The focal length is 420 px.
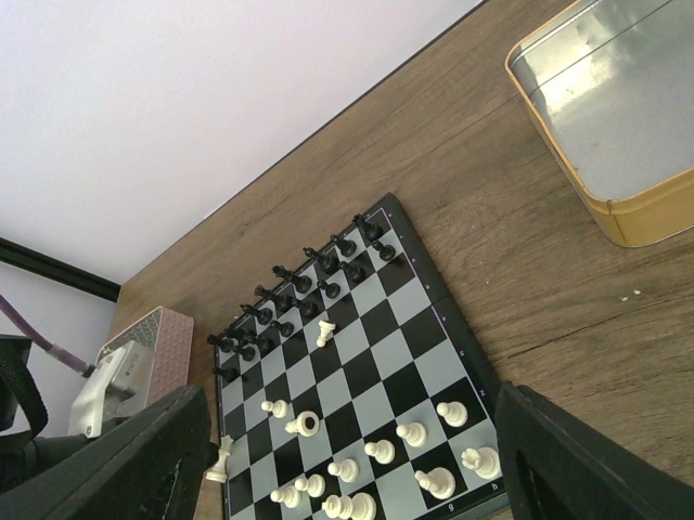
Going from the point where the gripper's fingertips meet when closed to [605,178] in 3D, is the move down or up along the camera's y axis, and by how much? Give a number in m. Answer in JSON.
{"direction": "up", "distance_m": 0.094}

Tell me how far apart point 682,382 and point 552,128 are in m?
0.219

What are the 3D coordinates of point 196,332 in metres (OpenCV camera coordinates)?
(-0.204, 0.099, 0.580)

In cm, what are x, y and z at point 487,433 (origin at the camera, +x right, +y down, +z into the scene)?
(9.0, 11.0, 26.6)

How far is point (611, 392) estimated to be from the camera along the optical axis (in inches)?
9.73

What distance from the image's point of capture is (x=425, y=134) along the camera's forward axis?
0.453 metres

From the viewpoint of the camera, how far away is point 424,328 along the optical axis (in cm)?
33.0

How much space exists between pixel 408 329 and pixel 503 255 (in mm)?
95

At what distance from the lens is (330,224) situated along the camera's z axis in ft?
1.613

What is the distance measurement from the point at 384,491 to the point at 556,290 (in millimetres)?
184

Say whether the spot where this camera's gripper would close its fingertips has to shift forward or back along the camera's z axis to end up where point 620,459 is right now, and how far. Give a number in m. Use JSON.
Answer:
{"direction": "back", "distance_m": 0.033}

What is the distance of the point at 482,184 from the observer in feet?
1.229

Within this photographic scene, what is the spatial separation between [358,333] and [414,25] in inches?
16.03

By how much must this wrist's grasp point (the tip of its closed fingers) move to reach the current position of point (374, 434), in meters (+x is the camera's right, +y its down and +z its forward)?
(0.021, 0.097, 0.221)

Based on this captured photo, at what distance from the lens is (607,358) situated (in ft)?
0.840

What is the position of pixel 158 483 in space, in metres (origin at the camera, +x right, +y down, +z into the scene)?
(-0.036, 0.044, 0.082)

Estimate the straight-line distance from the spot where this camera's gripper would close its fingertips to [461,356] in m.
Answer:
0.223

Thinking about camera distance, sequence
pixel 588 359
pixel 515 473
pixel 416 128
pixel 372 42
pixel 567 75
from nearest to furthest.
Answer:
1. pixel 515 473
2. pixel 588 359
3. pixel 567 75
4. pixel 416 128
5. pixel 372 42

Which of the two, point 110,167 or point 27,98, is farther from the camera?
point 110,167

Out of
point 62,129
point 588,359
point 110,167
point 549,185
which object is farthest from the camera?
point 110,167

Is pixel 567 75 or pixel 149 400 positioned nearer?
pixel 567 75

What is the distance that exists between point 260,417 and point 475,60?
43.2cm

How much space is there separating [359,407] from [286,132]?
44.6 cm

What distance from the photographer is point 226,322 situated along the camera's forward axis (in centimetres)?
54.5

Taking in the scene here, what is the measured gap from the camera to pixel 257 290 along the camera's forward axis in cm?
43.0

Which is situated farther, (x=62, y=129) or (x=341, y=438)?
(x=62, y=129)

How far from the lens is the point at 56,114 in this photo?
579 millimetres
